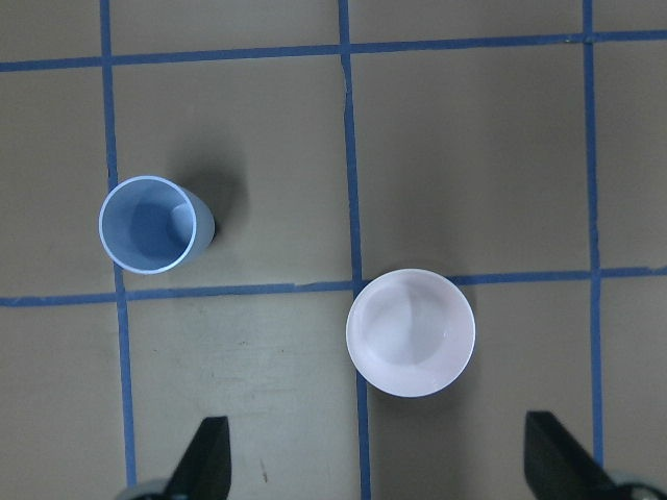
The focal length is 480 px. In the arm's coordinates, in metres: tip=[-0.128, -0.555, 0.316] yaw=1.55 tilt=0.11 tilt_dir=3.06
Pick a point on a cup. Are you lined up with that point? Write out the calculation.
Cup: pixel (156, 226)
Where the gripper would land: (350, 312)
Offset right in the picture ≈ -0.186 m
Offset up in the picture ≈ 0.084 m
Picture right, in the arm's axes = (cos(yaw), sin(yaw)) = (cos(1.55), sin(1.55)) = (0.021, 1.000)
Picture up, in the arm's axes = (-sin(yaw), cos(yaw)) = (-1.000, 0.021)
Move = offset right × picture right + offset up × picture up = -0.186 × (0.021, 1.000) + 0.084 × (-1.000, 0.021) = (-0.088, -0.184) m
Goal = tip + move = (-0.128, -0.555) + (-0.088, -0.184) = (-0.216, -0.739) m
Distance to move = √((-0.088)² + (-0.184)²) = 0.204 m
Lined up (within 0.02 m)? 0.204 ≥ 0.02, so no
